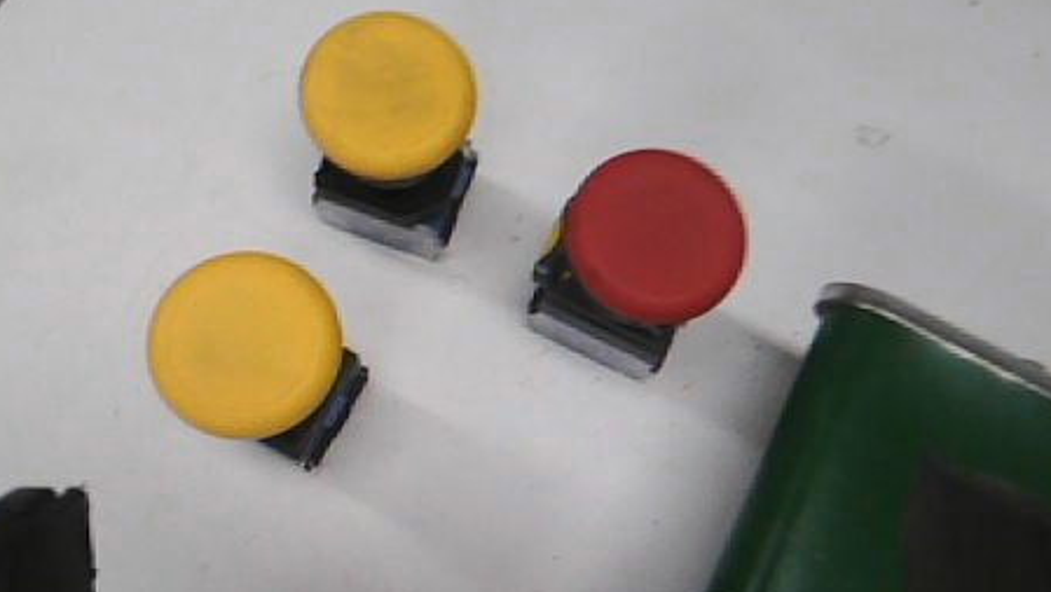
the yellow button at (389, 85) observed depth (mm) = 244
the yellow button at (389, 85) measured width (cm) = 4
